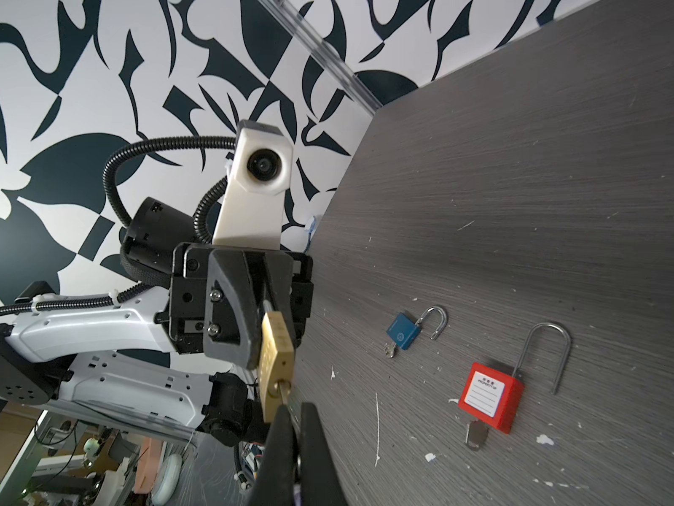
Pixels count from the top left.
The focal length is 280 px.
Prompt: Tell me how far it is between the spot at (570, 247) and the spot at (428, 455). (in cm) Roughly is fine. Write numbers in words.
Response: Twenty-four centimetres.

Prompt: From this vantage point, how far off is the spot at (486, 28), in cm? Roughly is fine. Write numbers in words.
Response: Fifty-eight centimetres.

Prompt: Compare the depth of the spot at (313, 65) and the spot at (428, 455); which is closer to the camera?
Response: The spot at (428, 455).

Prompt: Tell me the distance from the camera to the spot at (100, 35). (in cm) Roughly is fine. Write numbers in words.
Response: Fifty-four centimetres.

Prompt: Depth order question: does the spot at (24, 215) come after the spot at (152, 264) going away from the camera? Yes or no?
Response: Yes.

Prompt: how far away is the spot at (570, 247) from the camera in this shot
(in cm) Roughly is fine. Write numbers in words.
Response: Thirty-two centimetres.

